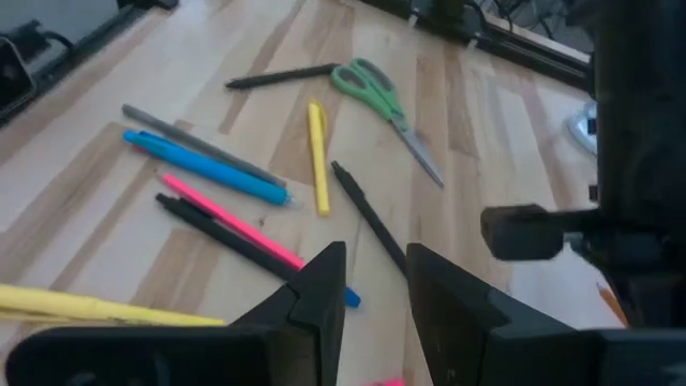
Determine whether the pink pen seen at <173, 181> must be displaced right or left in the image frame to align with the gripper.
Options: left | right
right
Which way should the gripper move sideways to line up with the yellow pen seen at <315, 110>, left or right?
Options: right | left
left
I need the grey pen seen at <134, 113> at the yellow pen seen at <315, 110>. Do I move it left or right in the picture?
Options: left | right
right
